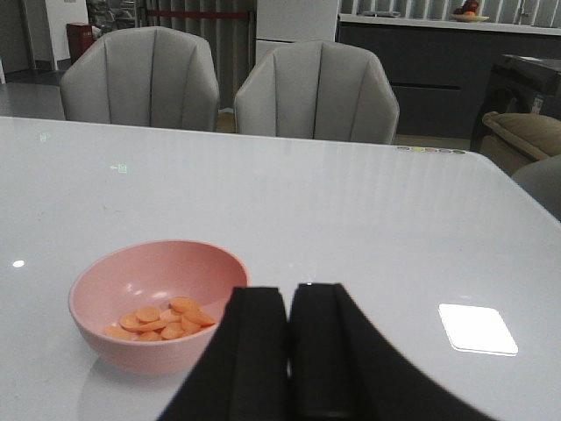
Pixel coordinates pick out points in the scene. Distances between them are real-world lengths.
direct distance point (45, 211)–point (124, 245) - 14.4 cm
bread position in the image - not in this picture
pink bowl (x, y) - (159, 303)
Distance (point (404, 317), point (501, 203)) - 35.9 cm
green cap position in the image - no green cap visible
